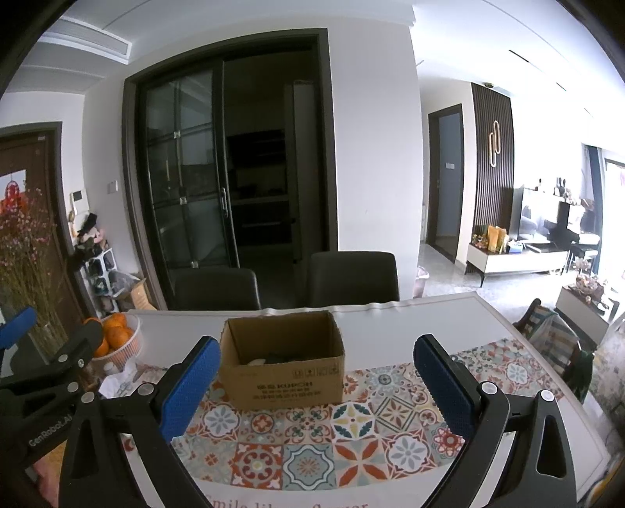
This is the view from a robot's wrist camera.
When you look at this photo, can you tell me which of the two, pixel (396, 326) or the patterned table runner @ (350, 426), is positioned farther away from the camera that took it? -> Pixel (396, 326) sits farther back.
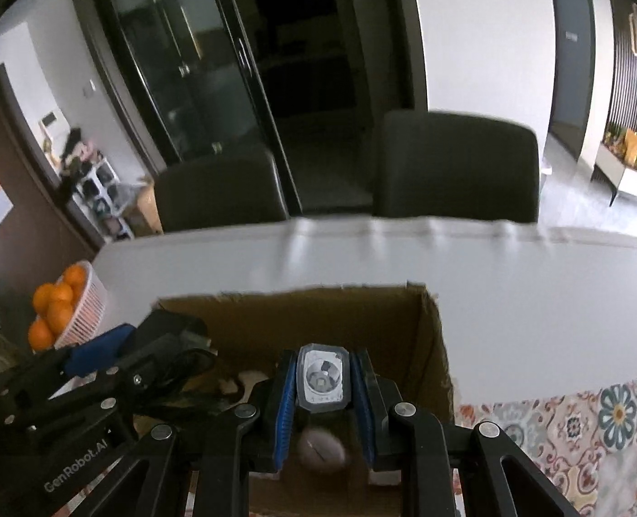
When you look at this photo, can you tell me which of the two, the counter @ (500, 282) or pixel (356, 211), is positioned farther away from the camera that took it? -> Pixel (356, 211) sits farther back.
